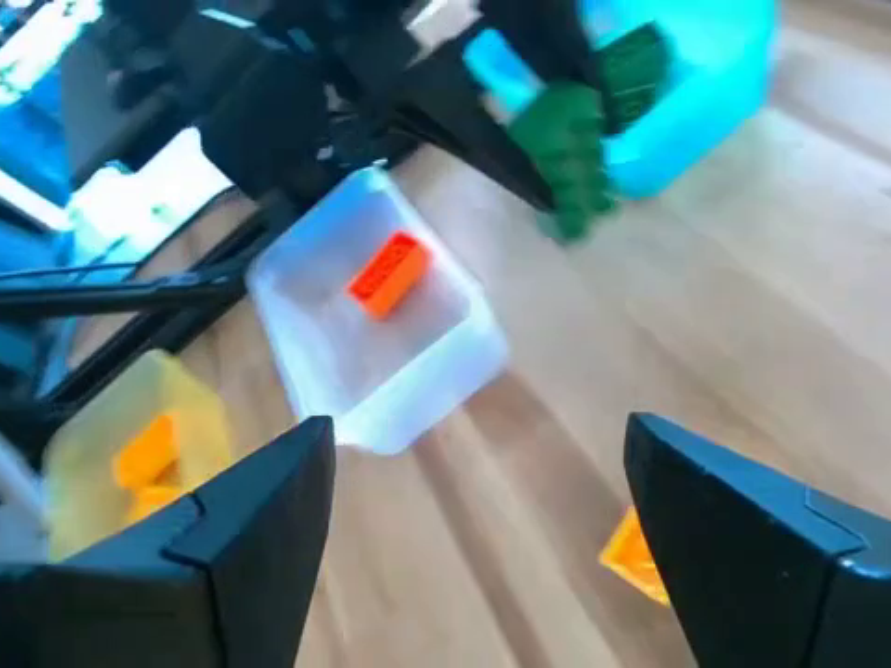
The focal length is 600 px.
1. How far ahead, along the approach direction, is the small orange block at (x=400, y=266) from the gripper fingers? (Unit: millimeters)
335
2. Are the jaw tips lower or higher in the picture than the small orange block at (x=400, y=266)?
lower
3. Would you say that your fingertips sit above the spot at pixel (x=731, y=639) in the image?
yes
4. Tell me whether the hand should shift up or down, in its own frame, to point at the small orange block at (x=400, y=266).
down
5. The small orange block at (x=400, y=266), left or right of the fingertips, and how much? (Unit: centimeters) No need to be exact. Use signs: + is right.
-3
